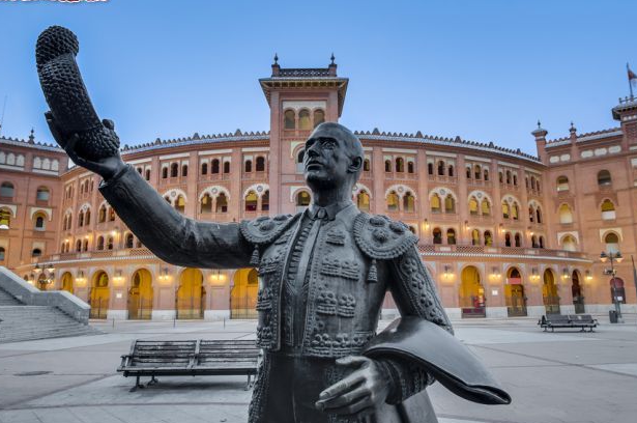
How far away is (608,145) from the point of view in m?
42.7

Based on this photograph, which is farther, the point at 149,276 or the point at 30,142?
the point at 30,142

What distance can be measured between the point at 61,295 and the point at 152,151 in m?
20.9

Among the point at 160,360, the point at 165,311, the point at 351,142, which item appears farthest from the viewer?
the point at 165,311

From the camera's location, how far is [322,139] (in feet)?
6.81

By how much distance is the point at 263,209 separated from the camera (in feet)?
125

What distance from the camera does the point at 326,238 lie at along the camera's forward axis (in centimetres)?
200

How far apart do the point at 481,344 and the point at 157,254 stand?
1505 centimetres

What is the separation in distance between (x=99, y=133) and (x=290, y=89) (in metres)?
35.2

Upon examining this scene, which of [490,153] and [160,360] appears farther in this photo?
[490,153]

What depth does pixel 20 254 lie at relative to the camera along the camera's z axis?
45038 millimetres

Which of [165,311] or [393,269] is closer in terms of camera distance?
[393,269]

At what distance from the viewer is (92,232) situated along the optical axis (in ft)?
135

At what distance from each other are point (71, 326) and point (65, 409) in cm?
1611

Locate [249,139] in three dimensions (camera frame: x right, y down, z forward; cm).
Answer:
(-615, -640, 3868)

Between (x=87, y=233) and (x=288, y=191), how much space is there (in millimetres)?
21551

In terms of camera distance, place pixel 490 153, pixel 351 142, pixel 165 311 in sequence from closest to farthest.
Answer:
pixel 351 142, pixel 165 311, pixel 490 153

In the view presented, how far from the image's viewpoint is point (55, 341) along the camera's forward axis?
17395 mm

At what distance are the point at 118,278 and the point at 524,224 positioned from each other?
1470 inches

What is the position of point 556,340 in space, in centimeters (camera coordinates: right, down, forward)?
(917, 496, 1649)

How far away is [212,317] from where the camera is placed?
111 ft

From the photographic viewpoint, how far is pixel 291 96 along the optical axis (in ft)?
117

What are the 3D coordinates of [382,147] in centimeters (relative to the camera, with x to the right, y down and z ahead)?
(579, -573, 3890)
